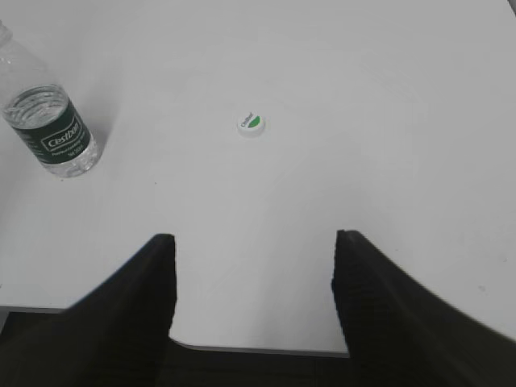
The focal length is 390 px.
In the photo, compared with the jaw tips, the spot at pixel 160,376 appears lower.
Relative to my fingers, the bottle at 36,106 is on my left.
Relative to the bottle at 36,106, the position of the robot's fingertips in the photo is lower.
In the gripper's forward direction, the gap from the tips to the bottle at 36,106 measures 254 millimeters.
